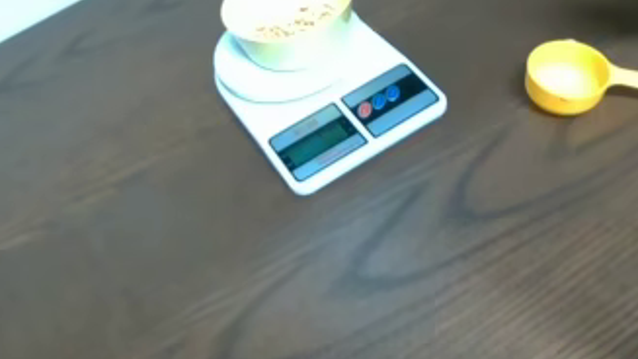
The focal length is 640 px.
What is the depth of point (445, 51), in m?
0.59
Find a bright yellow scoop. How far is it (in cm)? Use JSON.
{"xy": [572, 71], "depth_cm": 51.7}
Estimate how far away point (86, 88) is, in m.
0.68
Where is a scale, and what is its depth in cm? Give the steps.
Pixel: (324, 114)
Edge pixels: (247, 126), (385, 41)
Apparent size = sqrt((385 - 247)^2 + (126 - 41)^2) = 162 px
Physical size: about 14.9 cm
Distance = focal length * physical size / apparent size = 640 * 14.9 / 162 = 58.9 cm
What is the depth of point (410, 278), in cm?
45.2
